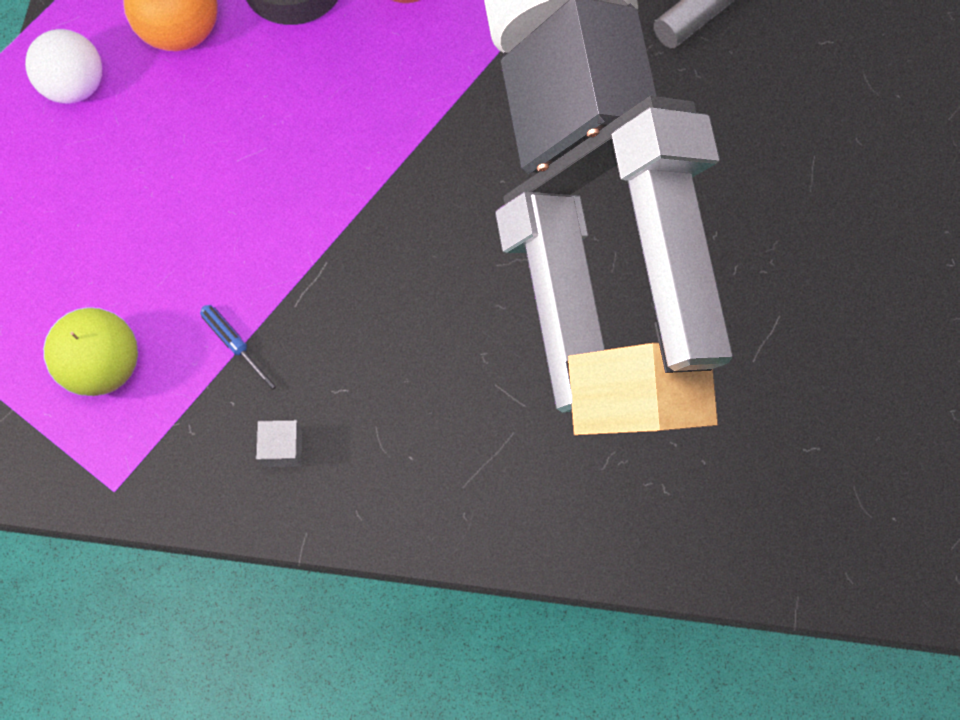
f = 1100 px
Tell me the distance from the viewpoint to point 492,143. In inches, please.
34.7 inches

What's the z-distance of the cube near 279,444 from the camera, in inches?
30.5 inches

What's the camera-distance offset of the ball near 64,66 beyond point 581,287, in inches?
14.8 inches

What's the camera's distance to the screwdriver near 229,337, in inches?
32.1 inches

